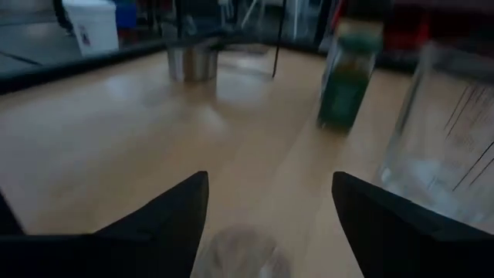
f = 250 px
1. How far is the tiny brownish jar at (239, 251) from the end of the gripper fingers? I need it in m. Roughly is fine. Format: JSON
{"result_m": 0.08}
